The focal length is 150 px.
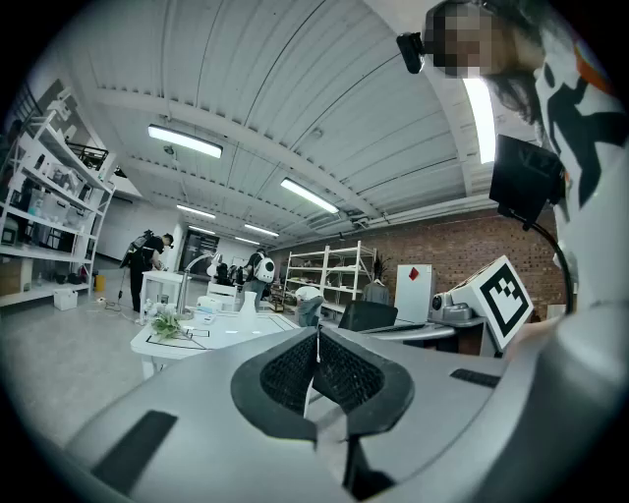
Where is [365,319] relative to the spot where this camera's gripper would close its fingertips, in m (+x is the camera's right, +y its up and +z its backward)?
(0.398, -0.517, -1.055)

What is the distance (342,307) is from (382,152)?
10.025ft

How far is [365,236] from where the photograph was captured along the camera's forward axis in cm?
350.8

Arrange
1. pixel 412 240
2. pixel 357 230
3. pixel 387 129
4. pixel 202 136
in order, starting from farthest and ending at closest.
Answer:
pixel 357 230, pixel 412 240, pixel 202 136, pixel 387 129

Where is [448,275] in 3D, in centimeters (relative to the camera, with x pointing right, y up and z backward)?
(214.6, -37.5, -194.6)

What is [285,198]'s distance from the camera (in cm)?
339.0

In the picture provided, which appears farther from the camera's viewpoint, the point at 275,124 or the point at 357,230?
the point at 357,230

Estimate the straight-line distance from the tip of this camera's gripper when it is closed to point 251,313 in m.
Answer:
0.66

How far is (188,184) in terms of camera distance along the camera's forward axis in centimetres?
280.8

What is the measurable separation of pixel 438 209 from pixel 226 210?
5.54 metres

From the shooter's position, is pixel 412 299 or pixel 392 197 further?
pixel 392 197

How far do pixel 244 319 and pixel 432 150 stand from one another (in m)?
2.59

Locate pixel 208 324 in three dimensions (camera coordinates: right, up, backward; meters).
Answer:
(-0.532, -0.355, -0.593)

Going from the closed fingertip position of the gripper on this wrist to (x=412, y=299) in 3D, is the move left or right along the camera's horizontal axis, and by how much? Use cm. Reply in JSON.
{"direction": "right", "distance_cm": 135.1}

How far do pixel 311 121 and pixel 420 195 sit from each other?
2.26 meters

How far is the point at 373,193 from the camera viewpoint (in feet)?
8.62

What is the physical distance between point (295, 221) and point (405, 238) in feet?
9.83

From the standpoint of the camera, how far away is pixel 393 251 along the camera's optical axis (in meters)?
2.85

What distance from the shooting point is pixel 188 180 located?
2639mm

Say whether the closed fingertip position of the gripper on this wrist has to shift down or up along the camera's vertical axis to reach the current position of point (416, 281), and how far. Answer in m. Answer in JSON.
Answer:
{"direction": "down", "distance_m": 0.360}

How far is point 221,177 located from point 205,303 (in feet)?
10.15

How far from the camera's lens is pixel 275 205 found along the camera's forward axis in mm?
3785

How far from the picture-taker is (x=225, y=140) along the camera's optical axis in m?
1.73

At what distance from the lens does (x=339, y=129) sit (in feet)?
4.89

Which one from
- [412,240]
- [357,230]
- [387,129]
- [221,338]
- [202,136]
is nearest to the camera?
[221,338]

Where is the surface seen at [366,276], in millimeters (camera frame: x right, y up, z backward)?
(1070, -524, -3140)

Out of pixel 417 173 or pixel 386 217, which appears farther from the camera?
pixel 386 217
